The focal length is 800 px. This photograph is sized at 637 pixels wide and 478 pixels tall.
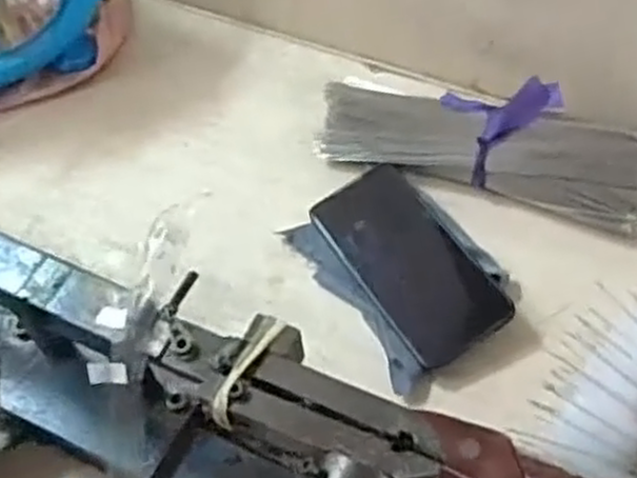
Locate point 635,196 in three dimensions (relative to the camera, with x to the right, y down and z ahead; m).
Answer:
(0.227, -0.031, 0.568)

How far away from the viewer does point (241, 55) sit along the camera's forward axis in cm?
73.8

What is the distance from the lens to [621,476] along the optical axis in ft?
1.543

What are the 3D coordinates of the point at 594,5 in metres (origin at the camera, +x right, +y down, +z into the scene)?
(0.203, -0.172, 0.585)

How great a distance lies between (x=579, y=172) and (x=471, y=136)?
86 millimetres

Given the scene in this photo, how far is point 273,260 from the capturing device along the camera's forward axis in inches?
23.86

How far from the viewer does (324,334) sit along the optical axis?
1.857 feet

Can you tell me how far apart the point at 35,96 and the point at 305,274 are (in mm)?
315

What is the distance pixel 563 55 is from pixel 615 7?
51mm

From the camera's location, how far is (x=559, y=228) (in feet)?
1.941

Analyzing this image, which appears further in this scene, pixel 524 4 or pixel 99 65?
pixel 99 65

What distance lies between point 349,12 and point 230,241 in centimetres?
23.6

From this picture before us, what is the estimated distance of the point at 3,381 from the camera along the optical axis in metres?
0.508

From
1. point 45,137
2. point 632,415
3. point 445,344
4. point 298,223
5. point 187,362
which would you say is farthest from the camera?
point 45,137

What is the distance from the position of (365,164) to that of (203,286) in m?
0.161

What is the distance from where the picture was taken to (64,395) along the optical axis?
0.507m

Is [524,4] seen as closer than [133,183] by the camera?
Yes

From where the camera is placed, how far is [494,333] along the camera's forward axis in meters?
0.561

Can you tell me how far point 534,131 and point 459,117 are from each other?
0.060 meters

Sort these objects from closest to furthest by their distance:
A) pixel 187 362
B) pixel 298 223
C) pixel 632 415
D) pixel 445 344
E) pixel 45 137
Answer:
pixel 187 362 → pixel 632 415 → pixel 445 344 → pixel 298 223 → pixel 45 137

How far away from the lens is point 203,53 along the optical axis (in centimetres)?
74.8

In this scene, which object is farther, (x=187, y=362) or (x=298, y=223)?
(x=298, y=223)

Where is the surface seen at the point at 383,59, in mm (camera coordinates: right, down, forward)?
(59, -161, 714)
